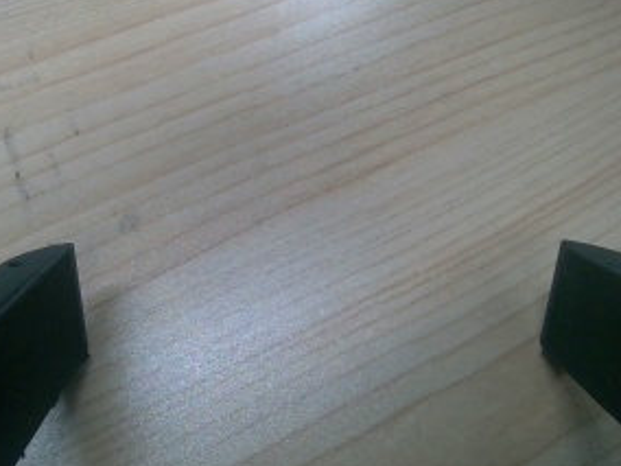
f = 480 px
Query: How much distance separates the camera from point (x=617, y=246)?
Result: Roughly 4.6in
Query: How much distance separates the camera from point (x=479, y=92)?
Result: Roughly 5.3in
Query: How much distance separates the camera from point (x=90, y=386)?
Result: Roughly 3.7in
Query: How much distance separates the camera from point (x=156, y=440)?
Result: Roughly 3.6in
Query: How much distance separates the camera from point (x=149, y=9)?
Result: Roughly 5.5in
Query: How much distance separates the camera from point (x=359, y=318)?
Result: Roughly 4.1in
